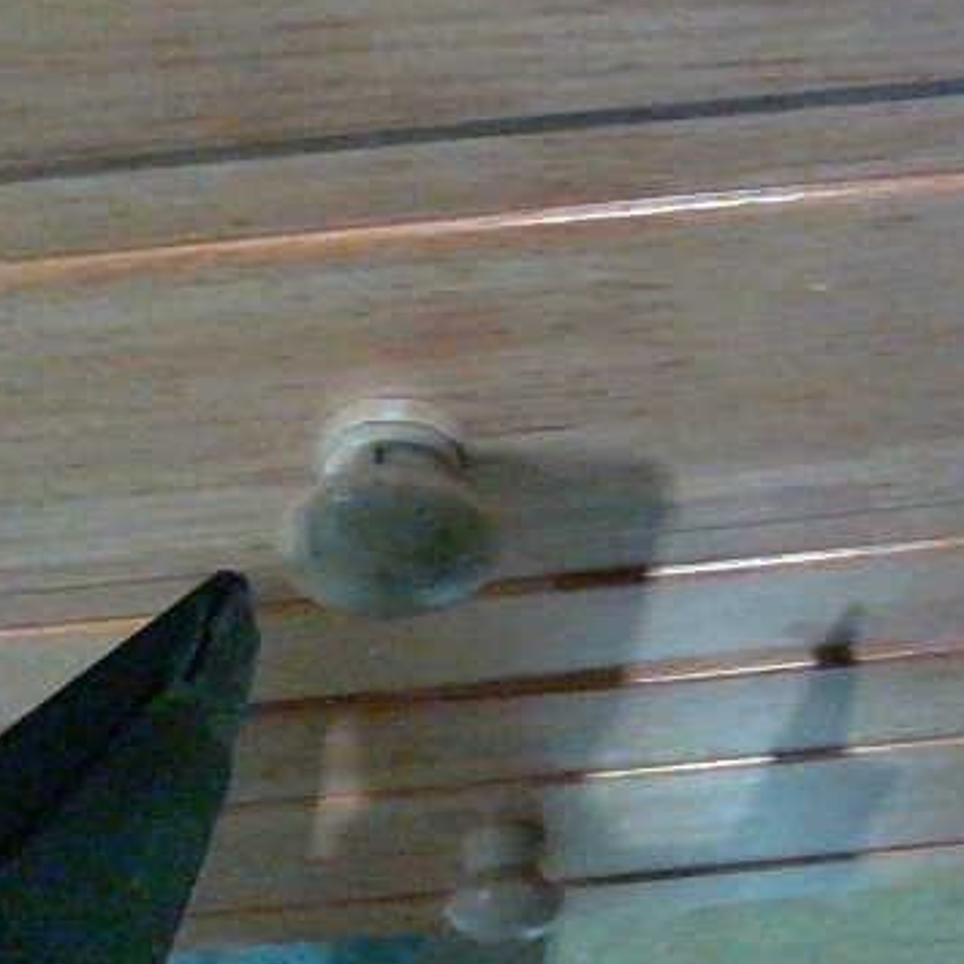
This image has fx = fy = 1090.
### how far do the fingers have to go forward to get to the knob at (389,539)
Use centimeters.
1.3

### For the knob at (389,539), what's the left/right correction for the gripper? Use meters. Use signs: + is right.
-0.029

